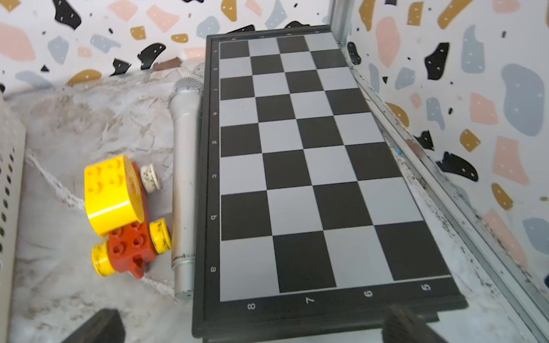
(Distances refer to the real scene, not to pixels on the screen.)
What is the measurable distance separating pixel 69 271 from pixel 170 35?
0.341 meters

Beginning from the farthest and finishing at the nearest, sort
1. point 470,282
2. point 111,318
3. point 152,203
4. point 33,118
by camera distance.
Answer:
point 33,118, point 152,203, point 470,282, point 111,318

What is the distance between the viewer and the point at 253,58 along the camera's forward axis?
1.169 ft

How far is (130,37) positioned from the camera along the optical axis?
406mm

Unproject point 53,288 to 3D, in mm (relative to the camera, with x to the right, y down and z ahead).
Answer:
(-191, 94, 227)

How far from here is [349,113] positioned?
0.975 feet

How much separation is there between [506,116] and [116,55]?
507 millimetres

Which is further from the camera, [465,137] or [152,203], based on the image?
[465,137]

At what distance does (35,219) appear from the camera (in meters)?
0.263

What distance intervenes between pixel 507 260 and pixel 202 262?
11.73 inches

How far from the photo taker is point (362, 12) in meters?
0.445

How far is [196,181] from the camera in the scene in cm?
25.4

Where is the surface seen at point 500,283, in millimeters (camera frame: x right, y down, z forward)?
(190, 88, 252)

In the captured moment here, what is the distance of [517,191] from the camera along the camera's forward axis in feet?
0.946

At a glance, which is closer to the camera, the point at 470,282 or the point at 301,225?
the point at 301,225

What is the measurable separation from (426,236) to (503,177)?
145 millimetres

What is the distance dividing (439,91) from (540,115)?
10.6 centimetres

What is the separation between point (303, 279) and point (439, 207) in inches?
7.21

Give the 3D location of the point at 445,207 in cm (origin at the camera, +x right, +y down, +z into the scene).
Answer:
(17.6, 3.4, 30.4)

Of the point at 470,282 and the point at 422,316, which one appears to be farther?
the point at 470,282

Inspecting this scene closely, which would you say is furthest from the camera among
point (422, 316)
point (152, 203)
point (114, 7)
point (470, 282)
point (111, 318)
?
point (114, 7)

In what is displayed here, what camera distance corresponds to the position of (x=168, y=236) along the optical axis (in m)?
0.235

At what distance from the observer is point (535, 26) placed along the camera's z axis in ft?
0.802
